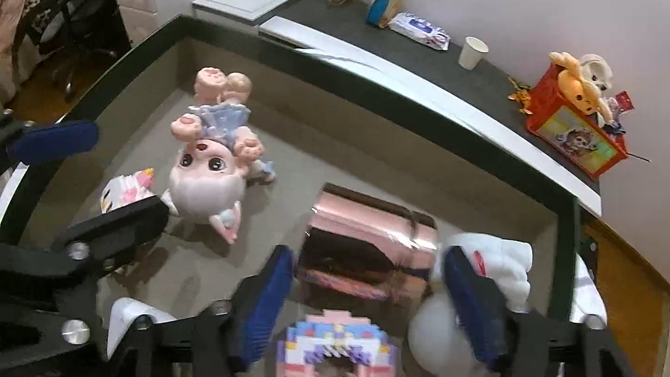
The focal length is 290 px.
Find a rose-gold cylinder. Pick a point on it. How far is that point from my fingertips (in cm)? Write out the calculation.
Where the fingertips would meet: at (369, 257), depth ~ 12.9 cm
Rose-gold cylinder: at (368, 237), depth ~ 11.2 cm
Ahead = object depth - fingertip depth = 11.2 - 12.9 = -1.7 cm
Right of the fingertips ~ -0.1 cm
Down from the fingertips ~ -1.3 cm
Straight-line distance = sqrt(ahead**2 + right**2 + down**2) = sqrt((-1.7)**2 + (-0.1)**2 + (-1.3)**2) = 2.1 cm
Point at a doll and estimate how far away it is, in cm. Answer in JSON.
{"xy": [214, 158], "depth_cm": 11.9}
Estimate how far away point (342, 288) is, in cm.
11.5
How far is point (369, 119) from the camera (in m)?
0.156
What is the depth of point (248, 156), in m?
0.128
